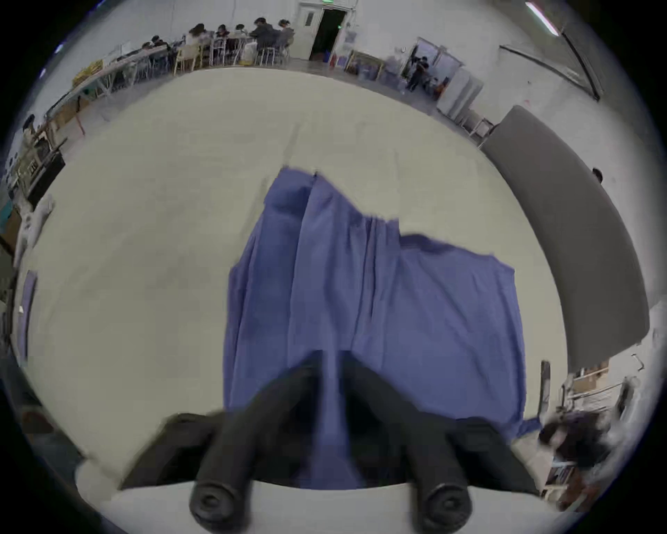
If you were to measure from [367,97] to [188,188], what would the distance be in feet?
2.86

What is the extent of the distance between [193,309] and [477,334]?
379 mm

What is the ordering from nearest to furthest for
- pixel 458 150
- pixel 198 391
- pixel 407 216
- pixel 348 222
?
pixel 198 391 → pixel 348 222 → pixel 407 216 → pixel 458 150

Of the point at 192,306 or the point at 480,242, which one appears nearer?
the point at 192,306

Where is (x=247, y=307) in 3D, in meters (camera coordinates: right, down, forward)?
(-0.079, 0.037, 0.169)

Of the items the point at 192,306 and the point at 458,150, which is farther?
the point at 458,150

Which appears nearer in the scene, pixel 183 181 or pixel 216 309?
pixel 216 309

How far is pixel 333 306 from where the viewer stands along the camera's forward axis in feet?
0.50

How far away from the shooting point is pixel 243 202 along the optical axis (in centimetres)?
23.3

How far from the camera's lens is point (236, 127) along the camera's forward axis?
1.014 feet

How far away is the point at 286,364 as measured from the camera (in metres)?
0.15

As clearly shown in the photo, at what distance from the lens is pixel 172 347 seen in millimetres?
139

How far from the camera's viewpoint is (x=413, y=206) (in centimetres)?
33.0

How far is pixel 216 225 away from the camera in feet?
0.68

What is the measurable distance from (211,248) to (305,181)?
0.15 meters

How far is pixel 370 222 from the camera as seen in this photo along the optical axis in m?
0.26

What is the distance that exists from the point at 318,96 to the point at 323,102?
73mm

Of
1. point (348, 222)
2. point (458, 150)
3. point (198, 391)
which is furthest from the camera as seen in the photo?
point (458, 150)

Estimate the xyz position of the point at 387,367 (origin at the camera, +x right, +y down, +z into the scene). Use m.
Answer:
(0.050, 0.091, 0.163)

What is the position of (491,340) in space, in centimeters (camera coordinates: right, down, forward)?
(26.6, 12.3, 24.9)

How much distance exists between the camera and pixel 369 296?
0.17m

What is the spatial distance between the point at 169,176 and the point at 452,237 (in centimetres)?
50.1

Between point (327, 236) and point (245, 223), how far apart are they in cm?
11.9
